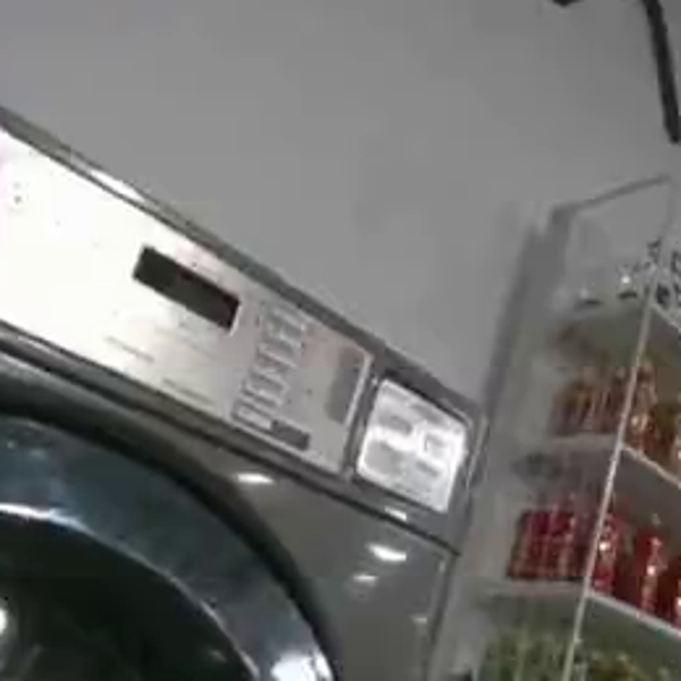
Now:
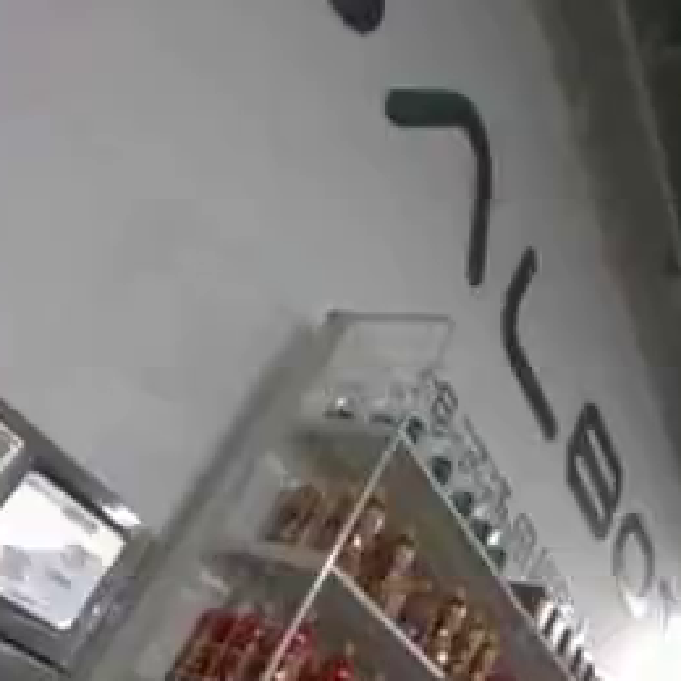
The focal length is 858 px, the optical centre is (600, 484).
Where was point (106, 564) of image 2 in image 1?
[457, 449]
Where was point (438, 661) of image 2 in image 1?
out of view
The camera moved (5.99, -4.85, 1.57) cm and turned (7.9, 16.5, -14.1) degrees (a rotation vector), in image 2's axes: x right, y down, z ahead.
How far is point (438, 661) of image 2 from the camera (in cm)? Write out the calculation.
In image 1: out of view, so can't triangulate
Depth ≈ 209.0 cm
